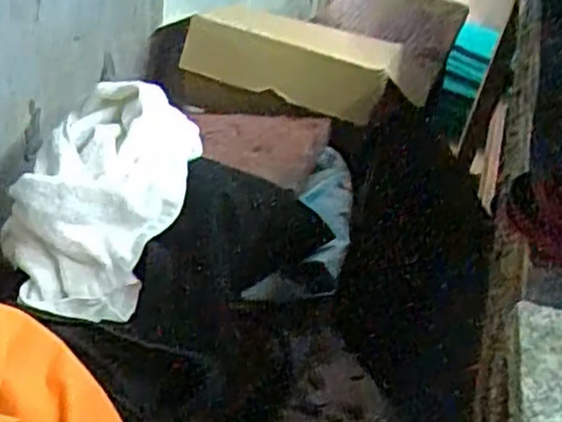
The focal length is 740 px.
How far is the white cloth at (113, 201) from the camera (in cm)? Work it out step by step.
Edges: (150, 83), (45, 312)
Actual size: about 22.9 cm
Size in pixels = sqrt((150 - 45)^2 + (312 - 83)^2) = 252 px
Distance = focal length * actual size / size in pixels = 740 * 22.9 / 252 = 67.2 cm
